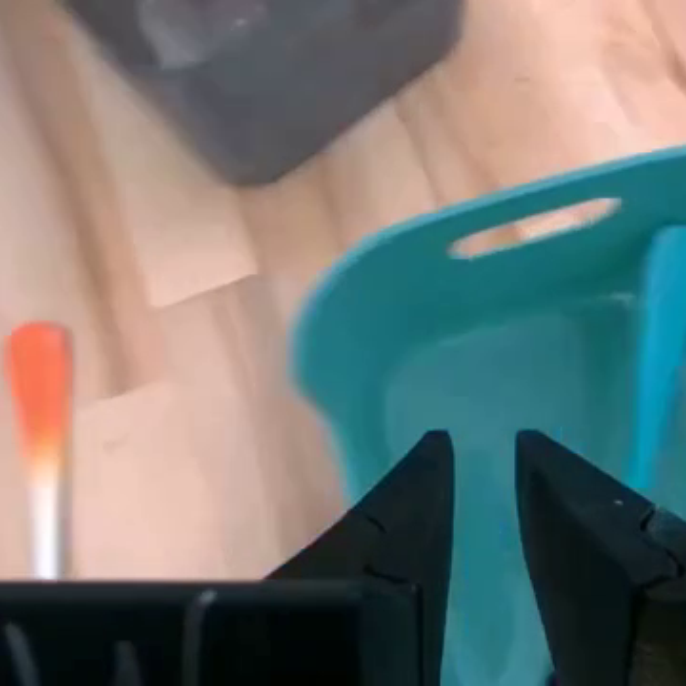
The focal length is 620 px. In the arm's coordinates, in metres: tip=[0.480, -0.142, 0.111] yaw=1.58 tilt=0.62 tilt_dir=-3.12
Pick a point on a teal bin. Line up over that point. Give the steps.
Teal bin: at (473, 345)
Going straight down, the gripper lands at: (469, 483)
Offset right in the image ≈ 0.002 m
Offset up in the image ≈ 0.048 m
Image right, in the arm's axes = (cos(yaw), sin(yaw)) = (cos(1.58), sin(1.58)) = (-0.009, 1.000)
Image up, in the arm's axes = (-sin(yaw), cos(yaw)) = (-1.000, -0.009)
Move = offset right · image right + offset up · image up = 0.002 · (-0.009, 1.000) + 0.048 · (-1.000, -0.009) = (-0.048, 0.002) m
New position = tip + move = (0.480, -0.142) + (-0.048, 0.002) = (0.432, -0.140) m
Distance to move = √((-0.048)² + 0.002²) = 0.048 m
Lined up to begin with (within 0.02 m)? 0.048 ≥ 0.02, so no
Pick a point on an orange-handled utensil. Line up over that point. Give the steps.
Orange-handled utensil: at (39, 361)
Going straight down, the gripper lands at: (469, 483)
Offset right in the image ≈ -0.153 m
Offset up in the image ≈ 0.042 m
Image right, in the arm's axes = (cos(yaw), sin(yaw)) = (cos(1.58), sin(1.58)) = (-0.009, 1.000)
Image up, in the arm's axes = (-sin(yaw), cos(yaw)) = (-1.000, -0.009)
Move = offset right · image right + offset up · image up = -0.153 · (-0.009, 1.000) + 0.042 · (-1.000, -0.009) = (-0.041, -0.153) m
New position = tip + move = (0.480, -0.142) + (-0.041, -0.153) = (0.439, -0.295) m
Distance to move = √((-0.041)² + (-0.153)²) = 0.158 m
Lined up to begin with (within 0.02 m)? 0.158 ≥ 0.02, so no
